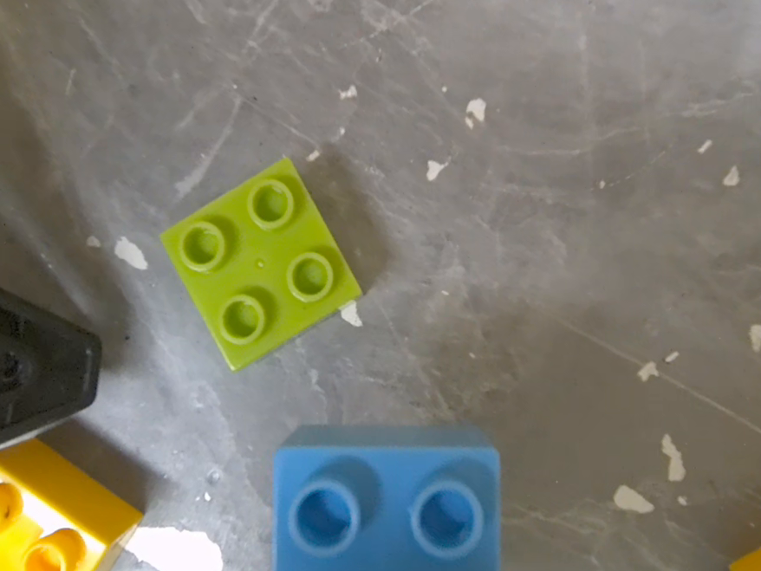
- Should a gripper that must stay clear of the blue brick at column 388, row 500 avoid moving left from the yellow brick at column 19, row 554, as seen by the camera?
- no
- Which way should the camera pan to push the yellow brick at column 19, row 554 out of the frame as quickly as possible: right or left?
- right
- If a vertical line swept across the image from right to left, which would it hit last: the square lime-green brick at column 262, row 265 or the blue brick at column 388, row 500?
- the square lime-green brick
- If both were identical tools, which would look larger to this wrist camera, the blue brick at column 388, row 500 or the yellow brick at column 19, row 554?
- the blue brick
